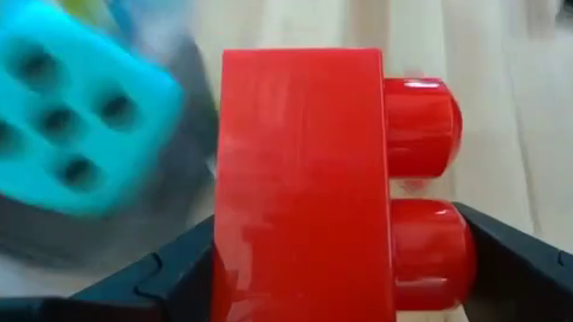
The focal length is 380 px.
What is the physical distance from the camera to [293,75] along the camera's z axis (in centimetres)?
8.3

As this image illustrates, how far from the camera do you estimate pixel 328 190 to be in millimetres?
78

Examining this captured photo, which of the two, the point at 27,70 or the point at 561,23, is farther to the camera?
the point at 561,23

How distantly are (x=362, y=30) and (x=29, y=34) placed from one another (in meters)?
0.225

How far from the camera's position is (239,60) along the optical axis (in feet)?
0.277

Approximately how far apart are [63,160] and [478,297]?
0.544 feet

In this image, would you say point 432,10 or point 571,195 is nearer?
point 571,195

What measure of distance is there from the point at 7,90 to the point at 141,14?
8.37 inches

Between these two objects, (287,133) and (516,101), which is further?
(516,101)

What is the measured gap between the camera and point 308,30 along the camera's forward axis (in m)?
0.310

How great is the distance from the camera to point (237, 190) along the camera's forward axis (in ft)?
0.261

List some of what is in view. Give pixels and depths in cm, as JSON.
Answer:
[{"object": "red brick", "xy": [302, 200], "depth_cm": 7.8}]

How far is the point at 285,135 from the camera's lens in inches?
3.19

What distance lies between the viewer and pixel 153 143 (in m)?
0.184

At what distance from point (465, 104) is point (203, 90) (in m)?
0.175

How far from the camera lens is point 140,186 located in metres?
0.192

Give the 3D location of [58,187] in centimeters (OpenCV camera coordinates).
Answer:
(-9.8, 1.1, 17.0)

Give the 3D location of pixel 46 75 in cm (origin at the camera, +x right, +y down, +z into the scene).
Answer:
(-9.6, -3.4, 15.9)
